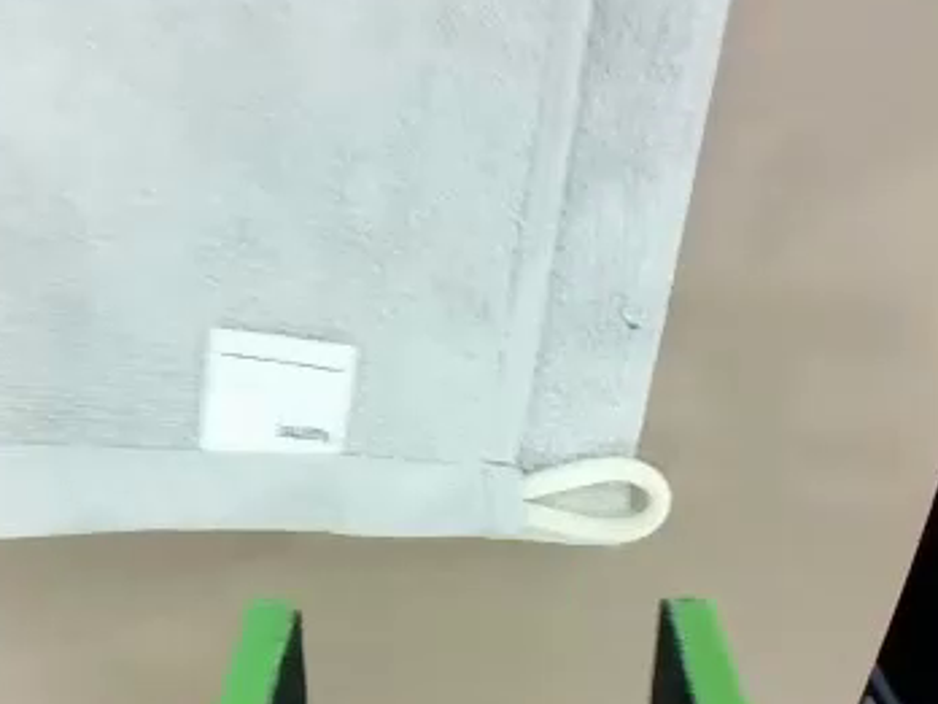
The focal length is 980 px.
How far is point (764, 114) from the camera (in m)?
0.214
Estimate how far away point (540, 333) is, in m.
0.222
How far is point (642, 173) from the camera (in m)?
0.214
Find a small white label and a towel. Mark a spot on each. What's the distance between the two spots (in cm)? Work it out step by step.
Small white label: pixel (278, 392), depth ≈ 21.7 cm
Towel: pixel (265, 84), depth ≈ 19.5 cm
Gap across the image ≈ 6.4 cm
Depth gap = 21.7 − 19.5 = 2.2 cm
Distance = √(gap across the image² + depth gap²) = √(6.4² + 2.2²) = 6.8 cm
